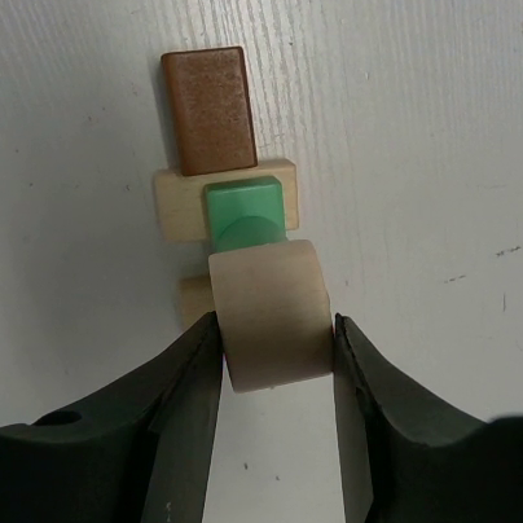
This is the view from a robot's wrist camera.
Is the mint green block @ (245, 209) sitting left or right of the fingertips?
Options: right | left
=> left
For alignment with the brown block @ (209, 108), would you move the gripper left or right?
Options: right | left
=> left
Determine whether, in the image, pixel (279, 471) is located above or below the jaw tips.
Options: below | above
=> below
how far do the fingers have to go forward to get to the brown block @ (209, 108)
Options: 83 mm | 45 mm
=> 83 mm
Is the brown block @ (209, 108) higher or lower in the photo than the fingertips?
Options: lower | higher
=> higher
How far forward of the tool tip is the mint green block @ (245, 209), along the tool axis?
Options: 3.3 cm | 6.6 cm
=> 6.6 cm
